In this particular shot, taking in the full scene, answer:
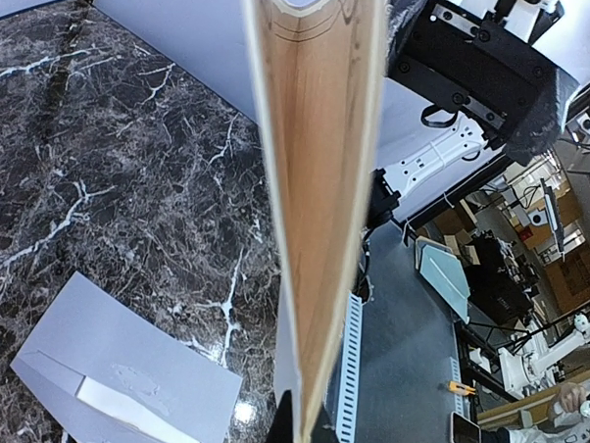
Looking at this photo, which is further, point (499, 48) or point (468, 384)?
point (468, 384)

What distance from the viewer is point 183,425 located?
27.8cm

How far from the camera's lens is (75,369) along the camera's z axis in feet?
0.790

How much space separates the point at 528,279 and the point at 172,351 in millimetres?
4071

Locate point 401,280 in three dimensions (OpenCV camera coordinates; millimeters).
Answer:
(240, 134, 728)

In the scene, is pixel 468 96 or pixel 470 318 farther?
pixel 470 318

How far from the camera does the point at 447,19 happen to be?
17.0 centimetres

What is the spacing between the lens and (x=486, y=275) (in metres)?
3.138

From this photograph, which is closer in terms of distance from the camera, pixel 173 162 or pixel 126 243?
pixel 126 243

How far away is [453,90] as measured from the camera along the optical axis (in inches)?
7.29

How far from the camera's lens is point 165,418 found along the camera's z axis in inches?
10.68

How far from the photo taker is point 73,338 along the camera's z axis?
25.6 cm

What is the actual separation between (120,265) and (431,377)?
61.1 cm

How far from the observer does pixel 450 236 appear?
349.5cm

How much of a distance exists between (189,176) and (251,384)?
30.1cm

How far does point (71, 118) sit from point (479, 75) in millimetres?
473

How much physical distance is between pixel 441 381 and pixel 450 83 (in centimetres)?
65.2

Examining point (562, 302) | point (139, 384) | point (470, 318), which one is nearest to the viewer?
point (139, 384)

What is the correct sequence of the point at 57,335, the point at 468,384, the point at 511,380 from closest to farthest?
1. the point at 57,335
2. the point at 468,384
3. the point at 511,380

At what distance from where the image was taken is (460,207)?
11.223 ft

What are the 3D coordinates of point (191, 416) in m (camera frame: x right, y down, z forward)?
(-0.104, 0.196, 0.290)

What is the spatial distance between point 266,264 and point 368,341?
0.226 m

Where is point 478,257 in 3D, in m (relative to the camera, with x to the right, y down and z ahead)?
(2.027, 0.391, 3.325)
